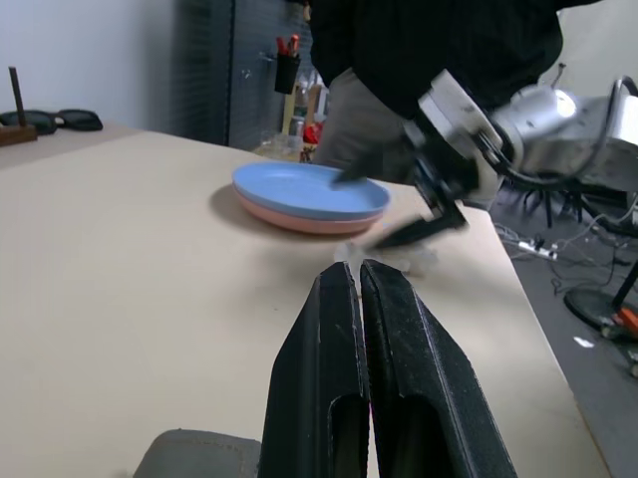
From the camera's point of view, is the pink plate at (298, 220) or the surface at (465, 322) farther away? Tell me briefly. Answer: The farther one is the pink plate at (298, 220).
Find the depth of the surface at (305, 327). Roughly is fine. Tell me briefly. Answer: Maybe 71 mm.
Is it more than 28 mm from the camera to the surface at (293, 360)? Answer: Yes
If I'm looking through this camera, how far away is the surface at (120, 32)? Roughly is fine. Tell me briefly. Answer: I'd say 858 mm.
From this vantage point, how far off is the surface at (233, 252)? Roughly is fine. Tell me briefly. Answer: Its depth is about 365 mm.
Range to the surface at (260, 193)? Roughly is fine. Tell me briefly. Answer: 479 mm.
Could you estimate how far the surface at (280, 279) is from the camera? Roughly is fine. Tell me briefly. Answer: Its depth is about 336 mm.
